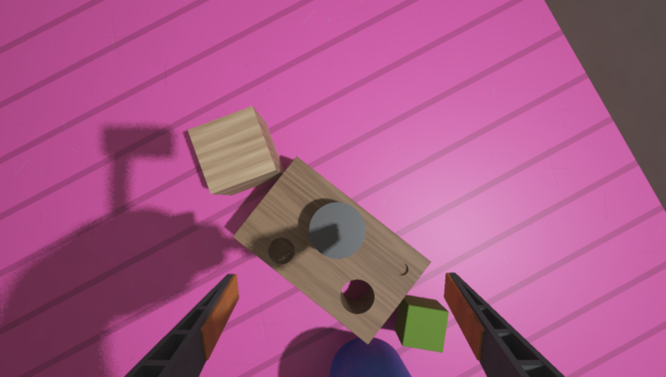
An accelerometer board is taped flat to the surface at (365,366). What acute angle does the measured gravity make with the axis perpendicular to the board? Approx. 87 degrees.
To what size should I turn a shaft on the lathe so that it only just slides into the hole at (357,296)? Approx. 0.029 metres.
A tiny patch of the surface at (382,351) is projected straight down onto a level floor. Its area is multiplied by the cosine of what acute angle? Approx. 87 degrees.
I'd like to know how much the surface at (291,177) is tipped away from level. Approx. 0 degrees.
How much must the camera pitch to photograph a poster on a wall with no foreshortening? Approx. 88 degrees.
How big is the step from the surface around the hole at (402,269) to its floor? Approx. 0.003 metres.
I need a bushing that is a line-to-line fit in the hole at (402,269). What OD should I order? Approx. 0.011 metres.
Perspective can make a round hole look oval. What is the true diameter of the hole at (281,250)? Approx. 0.022 metres.
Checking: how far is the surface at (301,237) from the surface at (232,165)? Approx. 0.083 metres.
